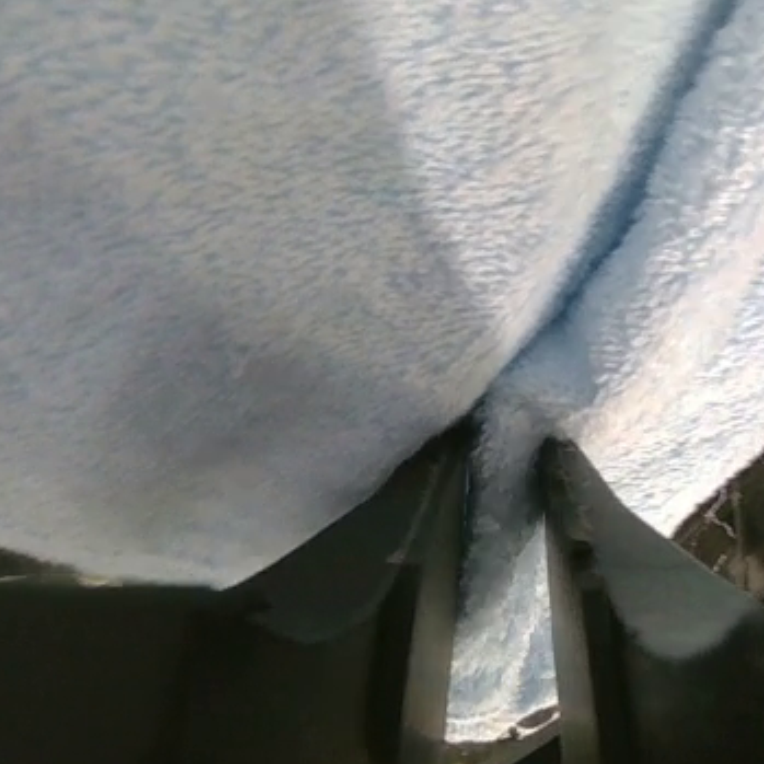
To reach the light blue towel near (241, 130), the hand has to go left.
